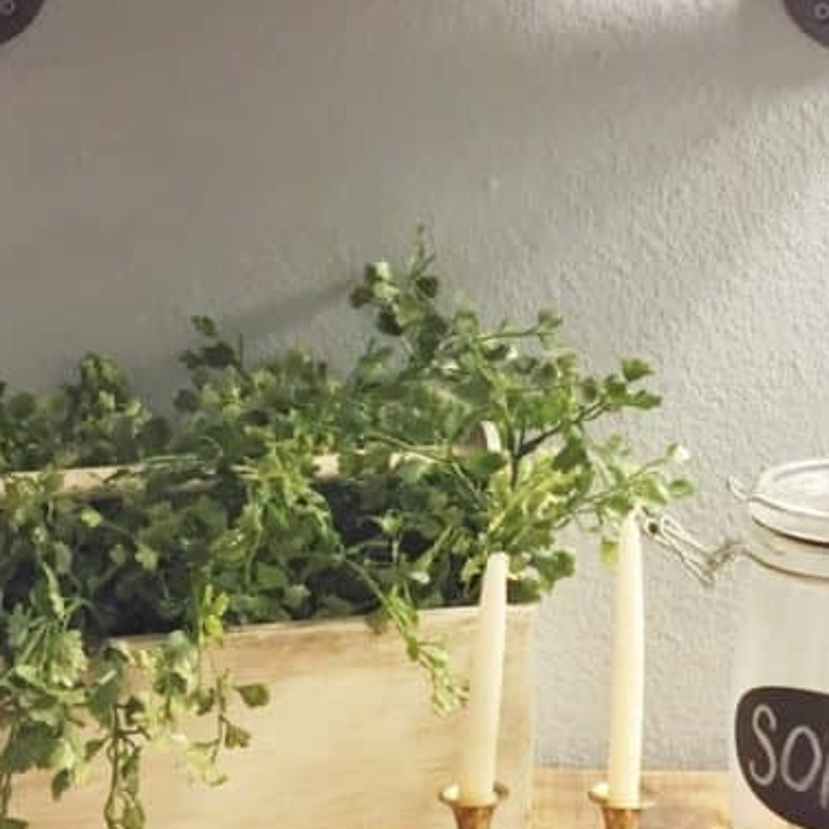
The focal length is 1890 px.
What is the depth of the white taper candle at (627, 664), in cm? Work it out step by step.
Opposite edges: (633, 518), (624, 808)
Physical size ≈ 11.3 cm
Apparent size = sqrt((633 - 624)^2 + (808 - 518)^2) = 290 px
Depth = focal length * physical size / apparent size = 1890 * 11.3 / 290 = 73.6 cm
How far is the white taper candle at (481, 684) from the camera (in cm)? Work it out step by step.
Opposite edges: (506, 556), (472, 808)
Physical size ≈ 10.0 cm
Apparent size = sqrt((506 - 472)^2 + (808 - 556)^2) = 254 px
Depth = focal length * physical size / apparent size = 1890 * 10.0 / 254 = 74.4 cm
